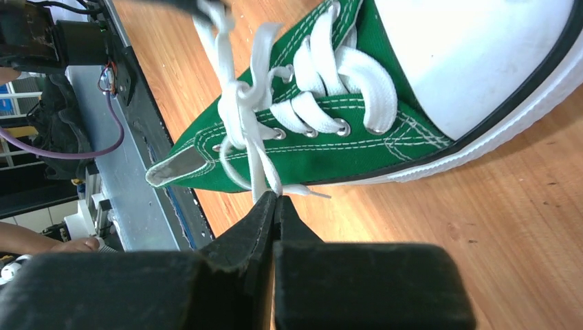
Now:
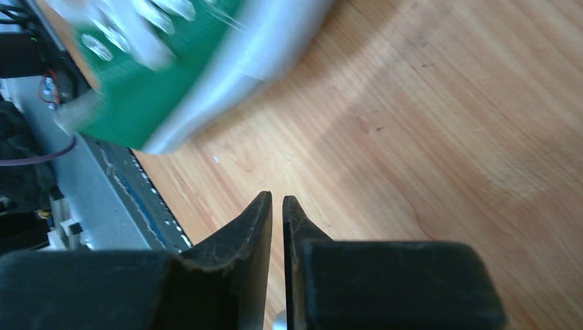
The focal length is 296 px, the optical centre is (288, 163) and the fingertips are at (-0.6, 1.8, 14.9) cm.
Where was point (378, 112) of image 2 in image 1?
[475, 226]
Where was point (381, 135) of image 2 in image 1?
[471, 247]
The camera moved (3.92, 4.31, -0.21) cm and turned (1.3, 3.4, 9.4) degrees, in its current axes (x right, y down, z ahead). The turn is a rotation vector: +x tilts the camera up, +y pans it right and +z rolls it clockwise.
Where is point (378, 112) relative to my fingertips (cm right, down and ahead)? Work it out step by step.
Match in image 1: (475, 226)
Lens distortion: small
Corrected for the turn = (475, 226) rotated by (-1.3, -3.4, -9.4) degrees = (460, 202)
Shift in y = 202 - 112 = 90 px
Pixels from centre = 202 - 163 = 39 px
Depth = (focal length × move down - pixels from centre × move ahead) / shift = (296 × 4.31 - 39 × (-0.21)) / 90 = (1275.76 - (-8.19)) / 90 = 1283.95 / 90 = 14.3 cm
Right of the camera = (x - centre x) × depth / focal length = (378 - 288) × 14.3 / 296 = 4.3 cm
Down from the camera = (y - centre y) × depth / focal length = (112 - 163) × 14.3 / 296 = -2.5 cm
From the fingertips = (right, down, depth) - fingertips = (4.3, -2.5, 14.3) - (-0.6, 1.8, 14.9) = (4.9, -4.3, -0.6) cm
Between the fingers? no
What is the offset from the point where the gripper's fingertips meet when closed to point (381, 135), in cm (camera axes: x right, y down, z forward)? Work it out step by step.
Match in image 1: (471, 247)
Lens distortion: small
Corrected for the turn = (471, 247) rotated by (-1.3, -3.4, -9.4) degrees = (460, 222)
Shift in y = 222 - 135 = 87 px
Pixels from centre = 222 - 163 = 59 px
Depth = (focal length × move down - pixels from centre × move ahead) / shift = (296 × 4.31 - 59 × (-0.21)) / 87 = (1275.76 - (-12.39)) / 87 = 1288.15 / 87 = 14.8 cm
Right of the camera = (x - centre x) × depth / focal length = (381 - 288) × 14.8 / 296 = 4.7 cm
Down from the camera = (y - centre y) × depth / focal length = (135 - 163) × 14.8 / 296 = -1.4 cm
From the fingertips = (right, down, depth) - fingertips = (4.7, -1.4, 14.8) - (-0.6, 1.8, 14.9) = (5.3, -3.2, -0.1) cm
Between the fingers? no
